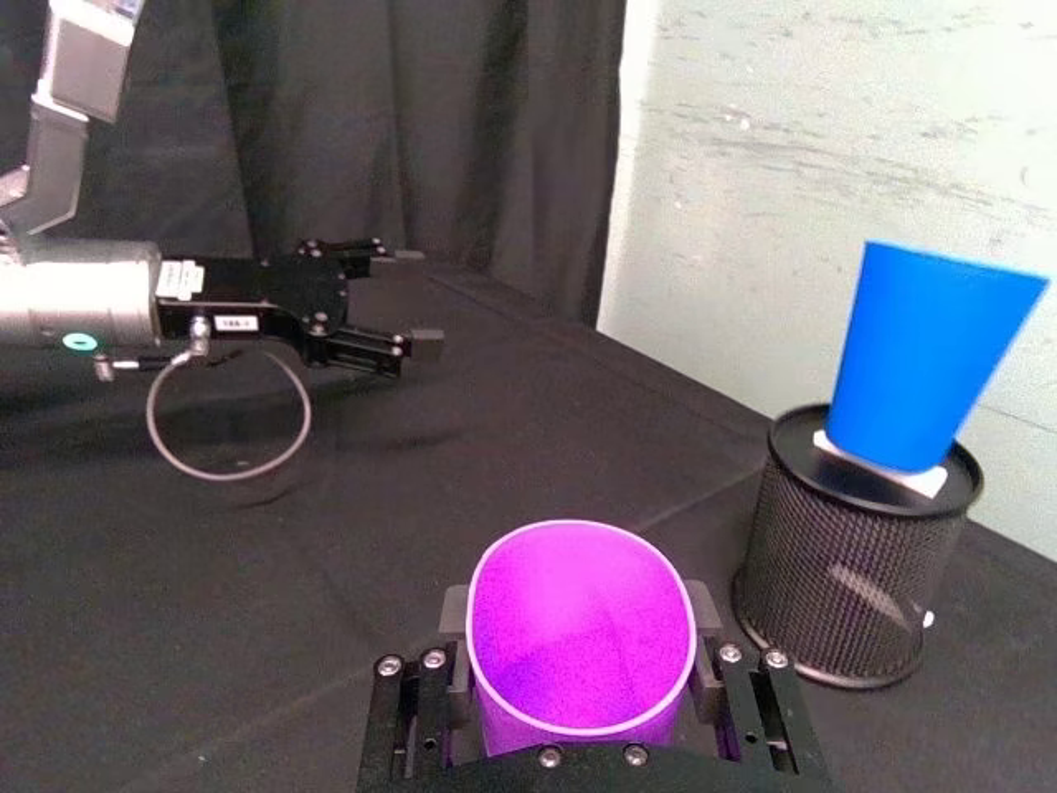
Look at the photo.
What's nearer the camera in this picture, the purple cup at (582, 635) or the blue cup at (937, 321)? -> purple cup
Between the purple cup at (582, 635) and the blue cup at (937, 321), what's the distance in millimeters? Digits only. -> 169
